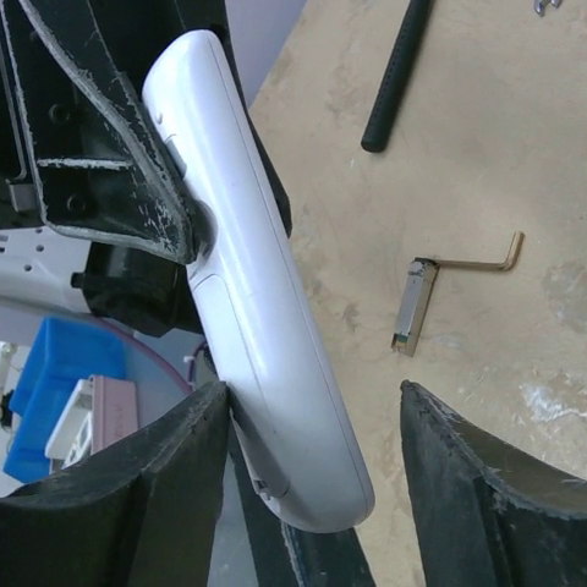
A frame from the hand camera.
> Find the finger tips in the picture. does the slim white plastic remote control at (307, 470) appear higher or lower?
The slim white plastic remote control at (307, 470) is lower in the picture.
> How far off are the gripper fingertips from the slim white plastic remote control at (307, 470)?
Close to 2.3 cm.
